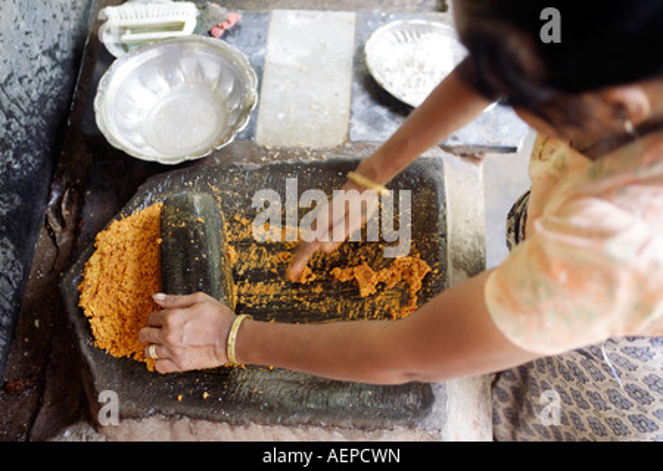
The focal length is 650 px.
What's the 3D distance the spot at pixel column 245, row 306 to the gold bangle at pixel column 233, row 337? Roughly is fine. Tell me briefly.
About 12 centimetres, straight-line.

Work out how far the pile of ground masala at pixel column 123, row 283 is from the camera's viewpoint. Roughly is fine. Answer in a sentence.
The pile of ground masala at pixel column 123, row 283 sits about 84 centimetres away.

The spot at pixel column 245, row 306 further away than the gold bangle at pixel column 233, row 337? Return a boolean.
True

